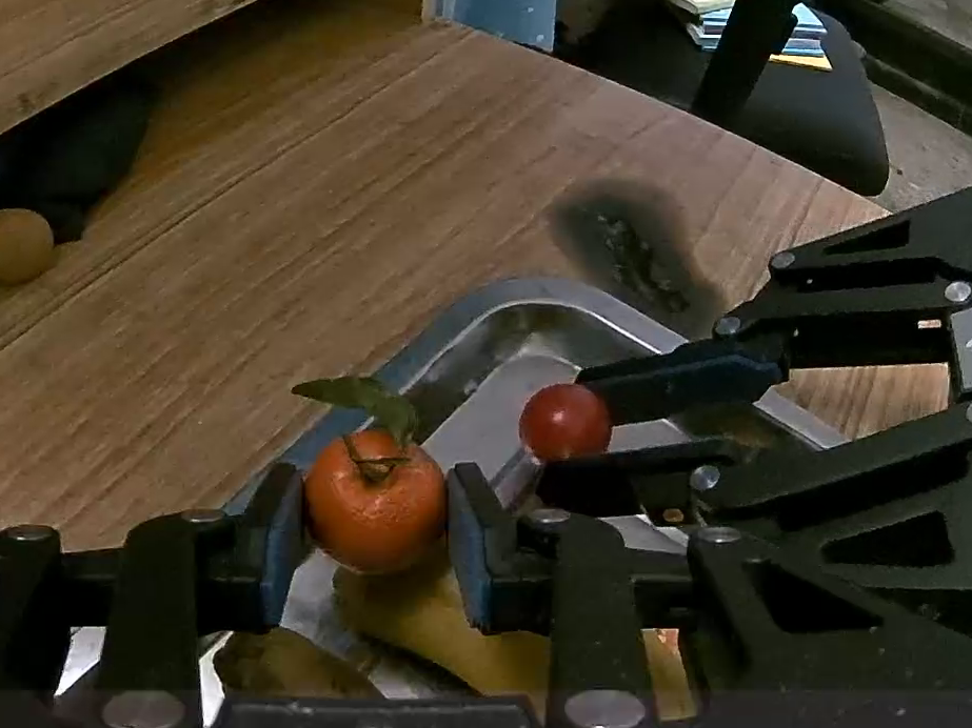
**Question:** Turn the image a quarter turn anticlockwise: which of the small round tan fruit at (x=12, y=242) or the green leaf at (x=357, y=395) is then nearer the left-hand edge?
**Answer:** the small round tan fruit

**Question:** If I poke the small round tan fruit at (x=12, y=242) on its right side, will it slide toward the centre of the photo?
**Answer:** no

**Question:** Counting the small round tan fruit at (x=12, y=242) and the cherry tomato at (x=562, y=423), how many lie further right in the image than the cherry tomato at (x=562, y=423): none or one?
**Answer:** none

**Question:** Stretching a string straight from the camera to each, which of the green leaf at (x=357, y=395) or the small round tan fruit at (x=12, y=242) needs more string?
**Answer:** the small round tan fruit

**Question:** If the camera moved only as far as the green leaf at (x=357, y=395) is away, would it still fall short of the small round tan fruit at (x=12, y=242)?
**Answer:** yes

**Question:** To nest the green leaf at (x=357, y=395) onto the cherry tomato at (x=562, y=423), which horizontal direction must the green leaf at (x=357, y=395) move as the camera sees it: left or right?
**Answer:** right

